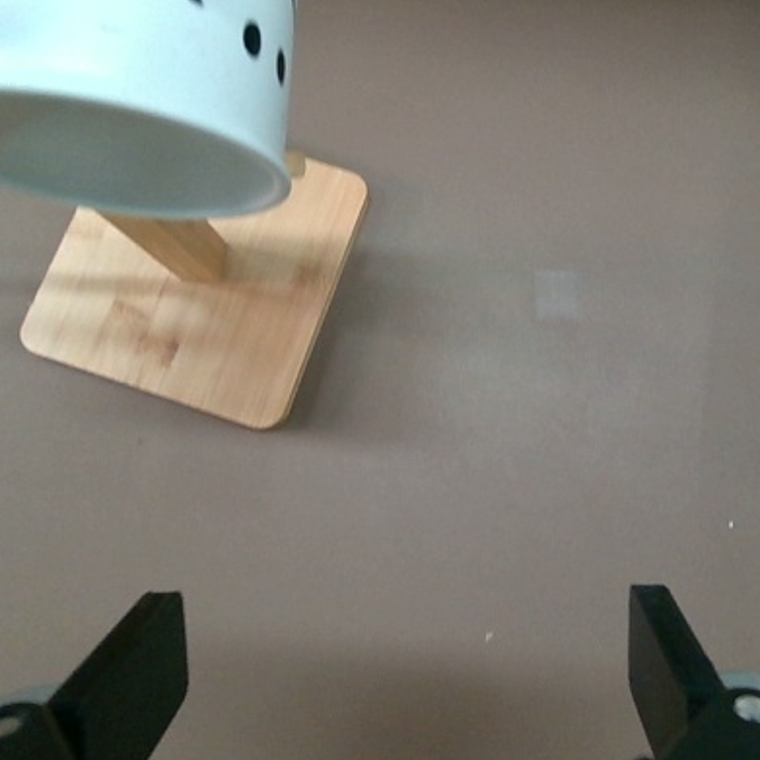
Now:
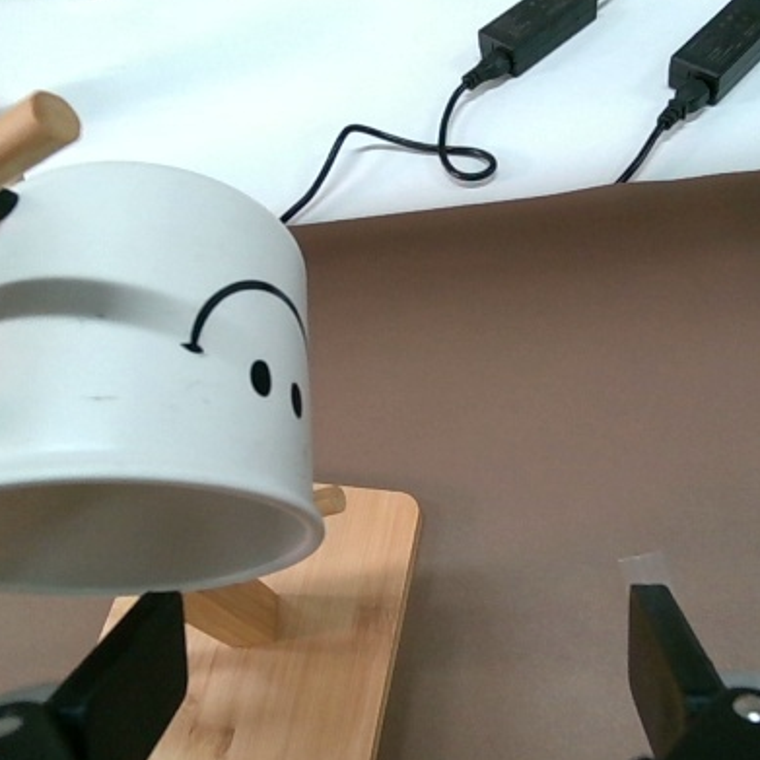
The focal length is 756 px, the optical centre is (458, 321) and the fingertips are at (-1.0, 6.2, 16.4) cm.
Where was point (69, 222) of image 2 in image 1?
out of view
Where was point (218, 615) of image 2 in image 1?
[173, 248]
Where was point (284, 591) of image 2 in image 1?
[233, 241]
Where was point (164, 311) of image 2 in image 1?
out of view
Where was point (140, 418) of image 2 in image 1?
[144, 55]
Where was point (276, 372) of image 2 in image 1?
[266, 37]
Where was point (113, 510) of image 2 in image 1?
[110, 134]
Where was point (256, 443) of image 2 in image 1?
[243, 100]
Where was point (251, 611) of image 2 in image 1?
[202, 251]
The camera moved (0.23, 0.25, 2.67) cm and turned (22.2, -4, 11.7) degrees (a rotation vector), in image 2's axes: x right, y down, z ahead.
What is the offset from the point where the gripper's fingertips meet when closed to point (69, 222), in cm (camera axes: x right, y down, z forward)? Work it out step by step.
In image 1: out of view, so can't triangulate
Depth ≈ 17.2 cm
Right of the camera ≈ -9.0 cm
Down from the camera ≈ -2.3 cm
Offset = (right, down, depth) - fingertips = (-9.0, -2.3, 17.2) - (-1.0, 6.2, 16.4) = (-8.0, -8.5, 0.8) cm
Would the fingertips close on that exact spot? no
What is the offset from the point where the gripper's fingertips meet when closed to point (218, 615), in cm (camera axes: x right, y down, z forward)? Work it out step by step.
In image 1: (173, 248)
Lens distortion: small
Without the rotation = (173, 248) rotated by (-22.2, 4, -11.7) degrees = (240, 601)
Shift in x = 240 - 218 = 22 px
Pixels from centre = 240 - 458 = -218 px
Depth = (focal length · move right - pixels from centre · move ahead) / shift = (756 · 0.23 - (-218) · 2.67) / 22 = (173.88 - (-582.06)) / 22 = 755.94 / 22 = 34.4 cm
Right of the camera = (x - centre x) · depth / focal length = (218 - 458) · 34.4 / 756 = -10.9 cm
Down from the camera = (y - centre y) · depth / focal length = (615 - 321) · 34.4 / 756 = 13.4 cm
Offset = (right, down, depth) - fingertips = (-10.9, 13.4, 34.4) - (-1.0, 6.2, 16.4) = (-9.9, 7.2, 18.0) cm
Would the fingertips close on that exact spot? no
